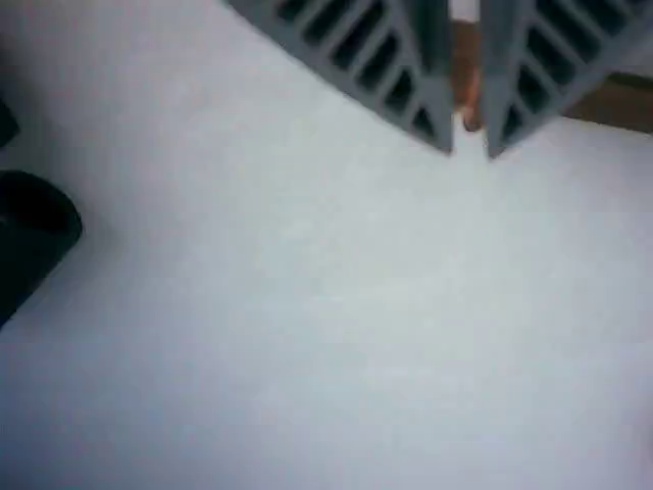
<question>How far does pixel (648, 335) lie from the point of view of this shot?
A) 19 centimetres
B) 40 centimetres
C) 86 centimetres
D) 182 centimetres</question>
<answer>A</answer>
